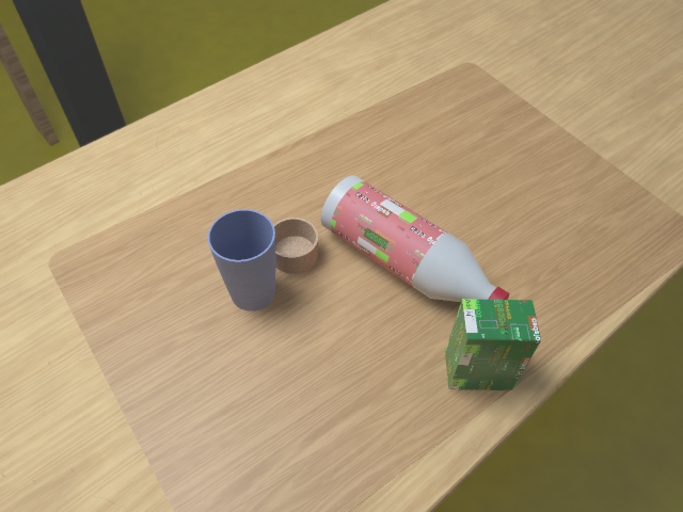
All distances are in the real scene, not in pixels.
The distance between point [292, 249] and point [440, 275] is 18 cm.
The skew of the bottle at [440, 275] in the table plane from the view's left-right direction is 40 degrees.
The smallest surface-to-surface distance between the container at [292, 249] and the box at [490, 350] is 18 cm.
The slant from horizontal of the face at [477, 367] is 90 degrees.
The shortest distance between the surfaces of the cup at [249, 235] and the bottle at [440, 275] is 8 cm.
